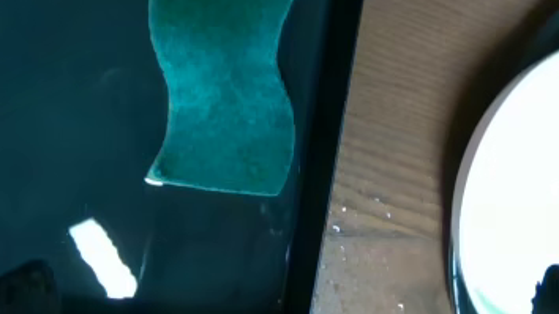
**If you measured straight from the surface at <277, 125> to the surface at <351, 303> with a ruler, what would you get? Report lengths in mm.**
125mm.

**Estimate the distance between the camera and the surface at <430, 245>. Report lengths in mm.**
317mm.

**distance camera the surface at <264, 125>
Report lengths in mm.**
260mm.

